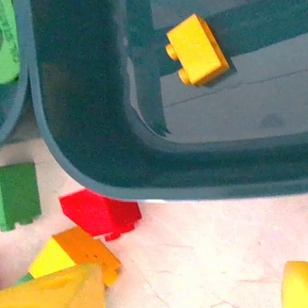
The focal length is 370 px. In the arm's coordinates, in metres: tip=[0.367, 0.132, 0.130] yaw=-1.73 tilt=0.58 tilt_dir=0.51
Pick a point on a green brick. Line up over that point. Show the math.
Green brick: at (4, 196)
Where the gripper would land: (272, 204)
Gap right in the image ≈ -0.167 m
Gap up in the image ≈ 0.000 m
Image right, in the arm's axes = (cos(yaw), sin(yaw)) = (cos(-1.73), sin(-1.73)) = (-0.159, -0.987)
Image up, in the arm's axes = (-sin(yaw), cos(yaw)) = (0.987, -0.159)
Move = gap right × image right + gap up × image up = -0.167 × (-0.159, -0.987) + 0.000 × (0.987, -0.159) = (0.027, 0.165) m
Goal = tip + move = (0.367, 0.132) + (0.027, 0.165) = (0.394, 0.297) m
Length of the move = √(0.027² + 0.165²) = 0.167 m
Lined up before moving (within 0.02 m)? 0.167 ≥ 0.02, so no
